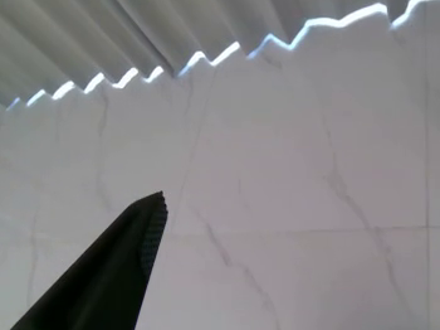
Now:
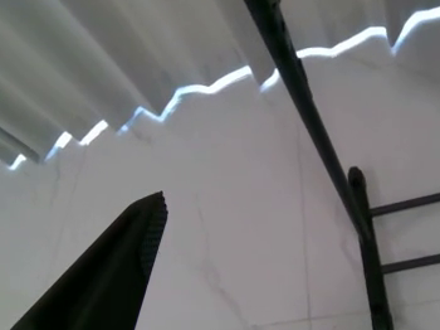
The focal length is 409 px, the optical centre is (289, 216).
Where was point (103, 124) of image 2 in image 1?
[235, 47]
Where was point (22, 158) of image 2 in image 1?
[159, 71]
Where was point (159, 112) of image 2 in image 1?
[289, 40]
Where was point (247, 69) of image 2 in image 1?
[378, 6]
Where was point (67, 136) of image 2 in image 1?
[199, 55]
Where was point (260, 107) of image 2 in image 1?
[390, 42]
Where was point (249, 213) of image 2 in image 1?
[374, 136]
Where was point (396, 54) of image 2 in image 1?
out of view
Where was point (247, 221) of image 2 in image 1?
[372, 142]
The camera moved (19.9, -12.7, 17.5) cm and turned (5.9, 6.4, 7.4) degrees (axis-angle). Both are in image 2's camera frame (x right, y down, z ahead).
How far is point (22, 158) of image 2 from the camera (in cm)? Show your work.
Same point in image 1: (159, 71)
Lens distortion: too large to triangulate
Estimated depth ≈ 153.3 cm
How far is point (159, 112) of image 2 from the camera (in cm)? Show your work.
Same point in image 1: (289, 40)
Lens distortion: small
Corrected for the turn = (289, 40) rotated by (-5.9, -6.4, -7.4) degrees = (225, 91)
Disparity in x = 225 - 159 = 66 px
Pixels from centre = 225 - 289 = -64 px
Depth = (focal length · move right - pixels from centre · move ahead) / disparity = (409 · 19.9 - (-64) · 17.5) / 66 = (8139.1 - (-1120)) / 66 = 9259.1 / 66 = 140.3 cm
